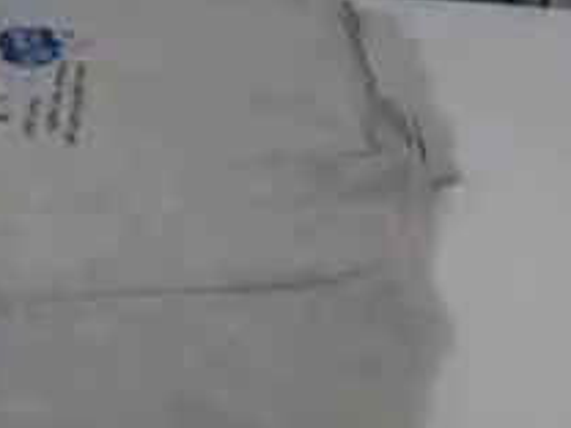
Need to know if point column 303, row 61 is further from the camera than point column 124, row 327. yes
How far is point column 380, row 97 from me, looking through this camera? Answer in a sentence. From the lens, point column 380, row 97 is about 49.7 centimeters away.
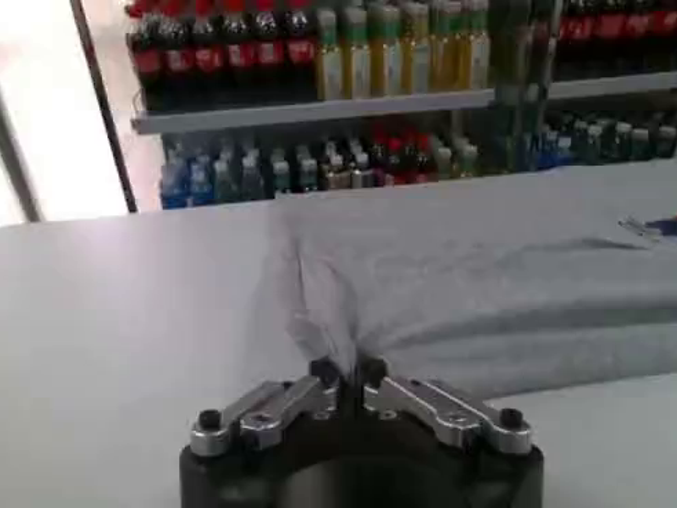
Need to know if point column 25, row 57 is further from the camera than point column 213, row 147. yes
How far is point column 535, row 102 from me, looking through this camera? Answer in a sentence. From the lens, point column 535, row 102 is about 106.7 centimeters away.
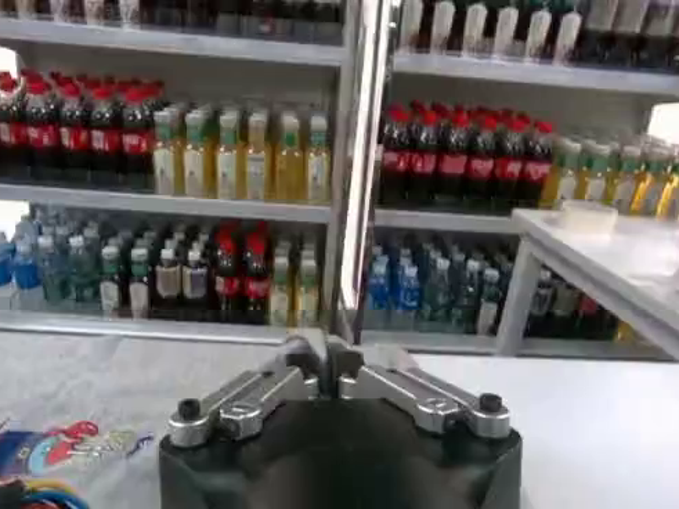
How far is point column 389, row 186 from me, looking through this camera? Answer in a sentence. From the lens, point column 389, row 186 is about 113.5 centimeters away.
